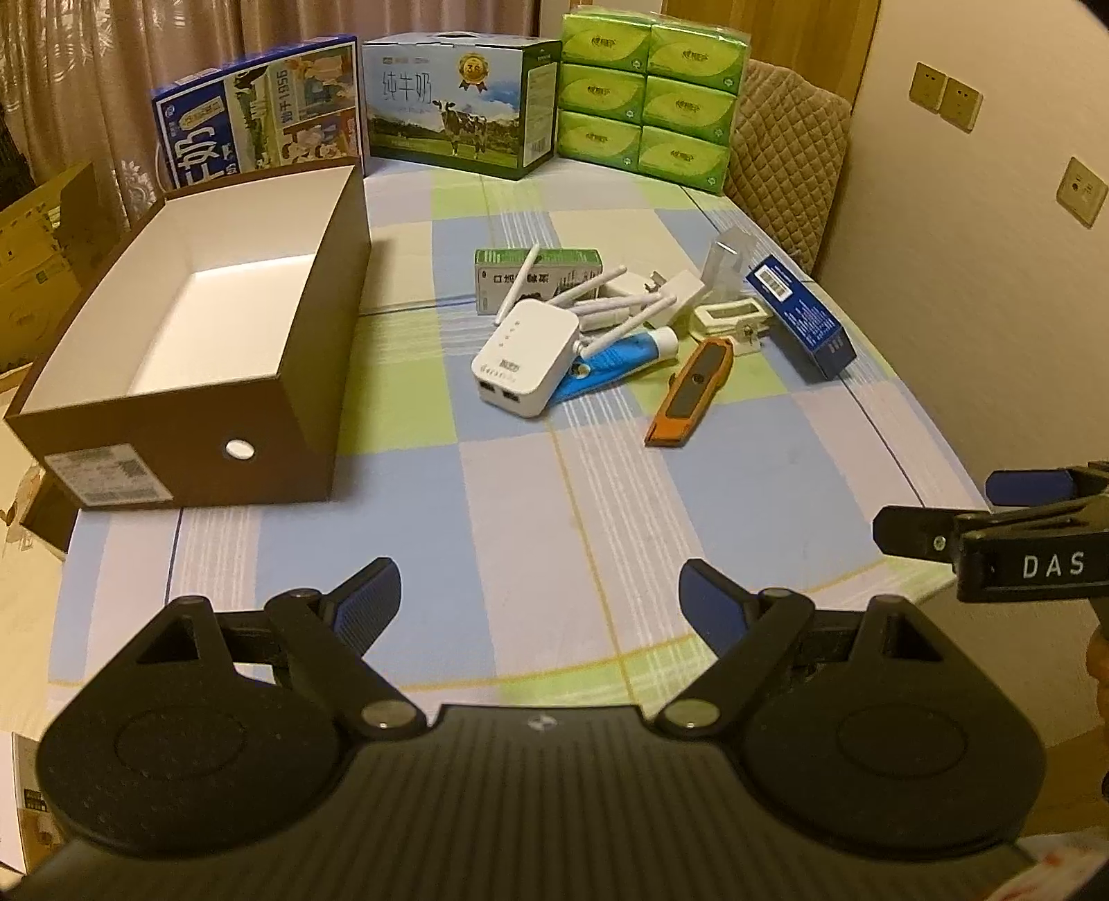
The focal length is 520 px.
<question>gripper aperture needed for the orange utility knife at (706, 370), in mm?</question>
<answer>36 mm</answer>
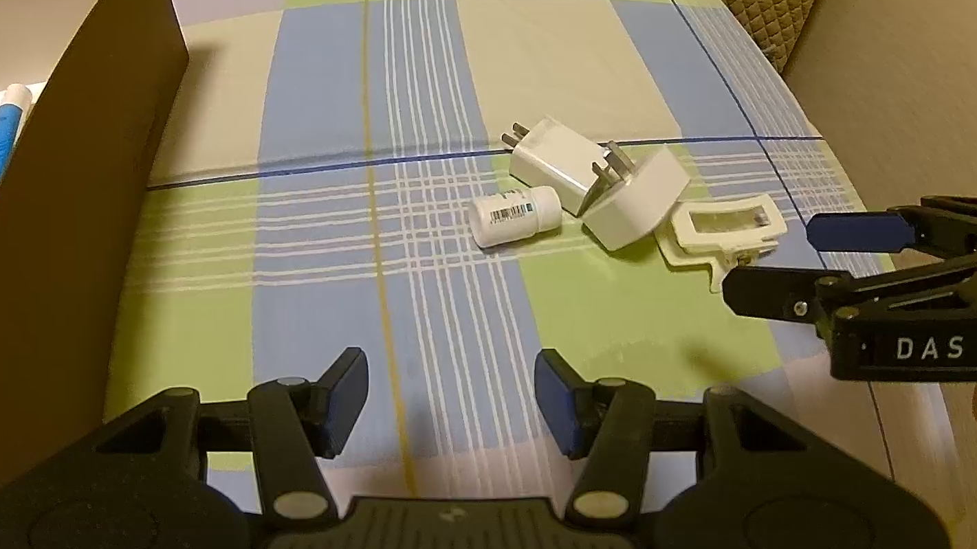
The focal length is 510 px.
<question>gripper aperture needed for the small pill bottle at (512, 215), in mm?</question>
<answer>27 mm</answer>
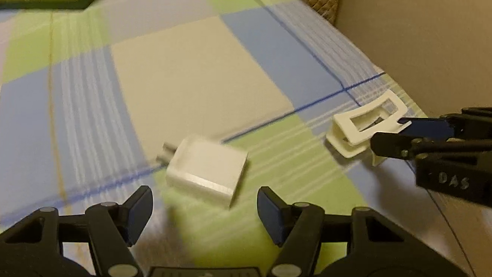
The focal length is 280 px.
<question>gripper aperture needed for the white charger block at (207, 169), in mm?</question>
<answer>50 mm</answer>
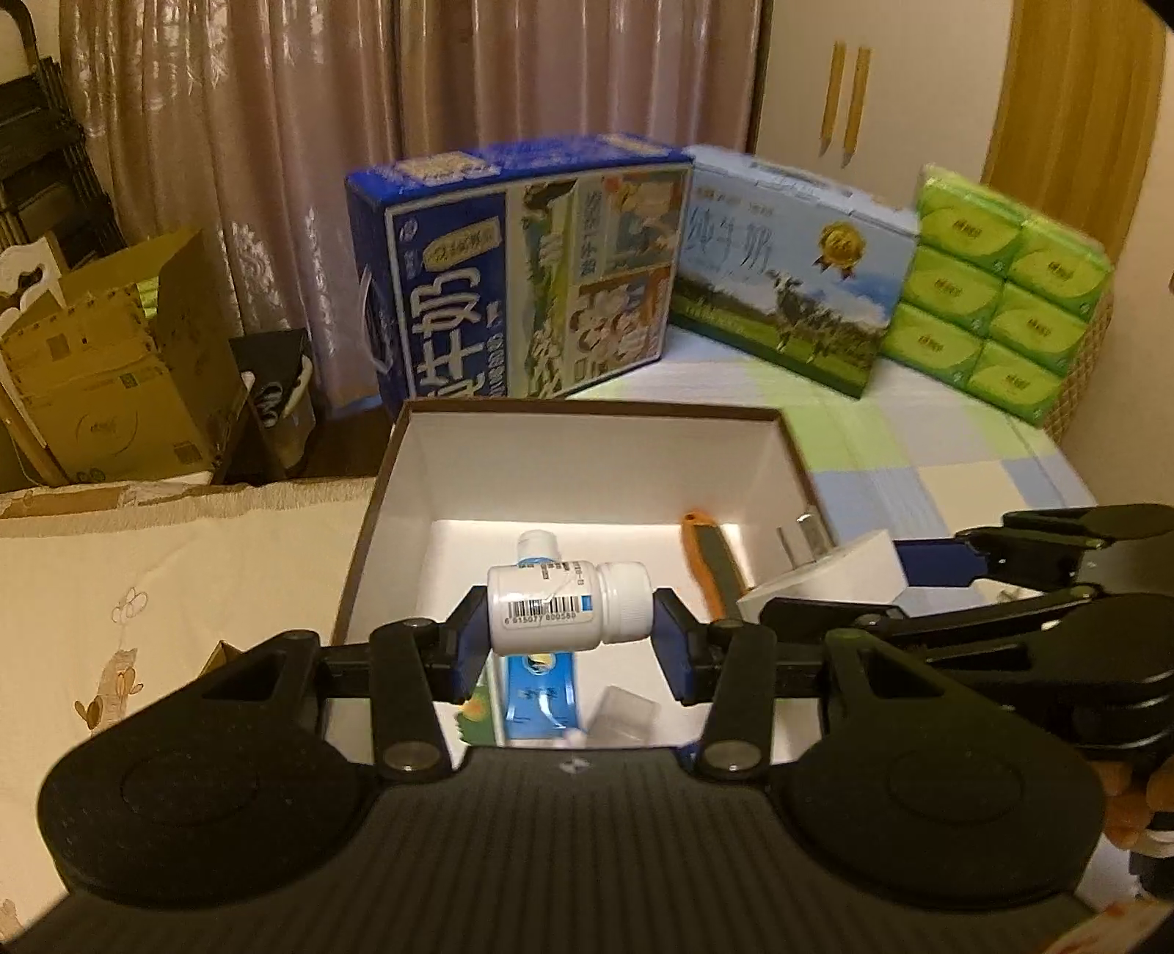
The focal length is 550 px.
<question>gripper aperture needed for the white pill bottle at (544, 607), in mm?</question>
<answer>25 mm</answer>
